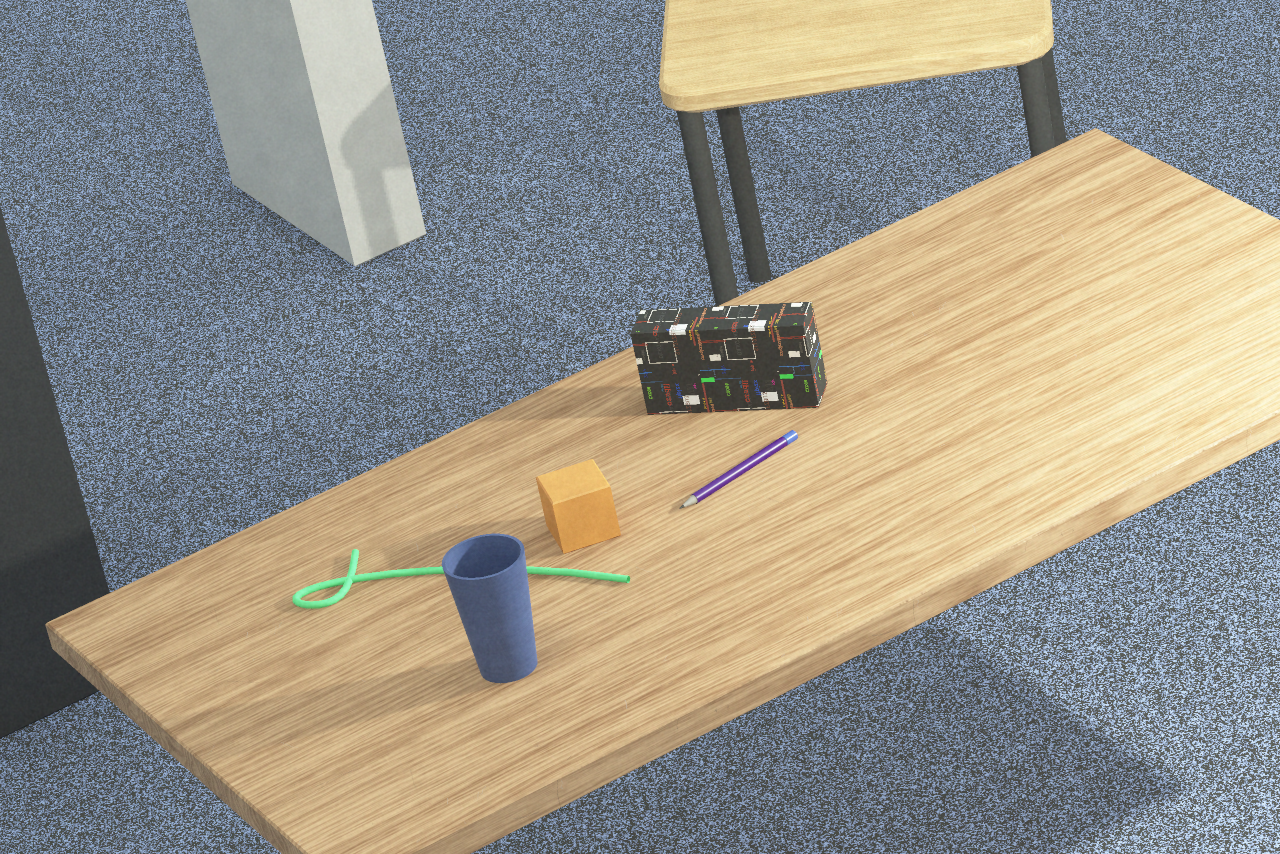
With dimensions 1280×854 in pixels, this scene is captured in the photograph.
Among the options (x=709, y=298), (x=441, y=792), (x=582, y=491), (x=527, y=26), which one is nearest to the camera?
(x=441, y=792)

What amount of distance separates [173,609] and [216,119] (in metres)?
2.163

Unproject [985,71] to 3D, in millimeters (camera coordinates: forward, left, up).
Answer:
(6287, -448, 461)

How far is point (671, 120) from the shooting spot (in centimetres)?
633.2

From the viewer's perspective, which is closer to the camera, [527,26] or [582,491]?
[582,491]

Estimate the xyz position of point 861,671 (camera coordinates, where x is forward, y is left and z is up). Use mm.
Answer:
(5134, -235, -259)

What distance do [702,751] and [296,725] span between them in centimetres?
105.5

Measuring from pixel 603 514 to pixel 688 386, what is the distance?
0.693ft

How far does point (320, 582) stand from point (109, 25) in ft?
9.200

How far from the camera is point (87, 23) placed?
6.940 m

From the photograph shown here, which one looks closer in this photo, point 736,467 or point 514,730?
point 514,730

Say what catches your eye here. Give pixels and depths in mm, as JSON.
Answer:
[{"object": "block", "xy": [578, 506], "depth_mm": 4208}, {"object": "box", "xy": [729, 358], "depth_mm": 4355}]

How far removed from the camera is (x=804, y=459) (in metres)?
4.290

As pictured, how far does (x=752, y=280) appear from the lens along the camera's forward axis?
591.2 centimetres

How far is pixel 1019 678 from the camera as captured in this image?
5068mm

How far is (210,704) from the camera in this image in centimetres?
412.2

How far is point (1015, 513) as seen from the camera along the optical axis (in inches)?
163.32

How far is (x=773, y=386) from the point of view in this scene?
171.69 inches
